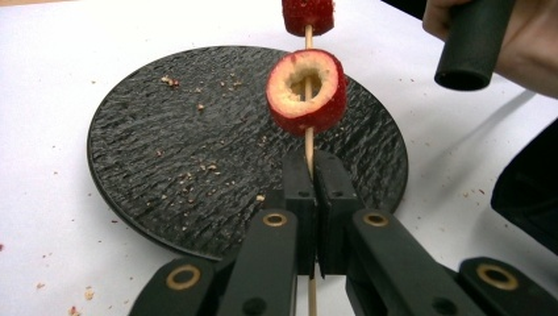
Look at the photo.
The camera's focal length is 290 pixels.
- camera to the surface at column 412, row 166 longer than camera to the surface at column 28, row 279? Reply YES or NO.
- YES
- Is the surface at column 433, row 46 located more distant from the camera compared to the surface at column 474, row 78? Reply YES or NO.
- YES
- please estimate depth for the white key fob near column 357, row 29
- not in frame
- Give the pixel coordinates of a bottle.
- not visible
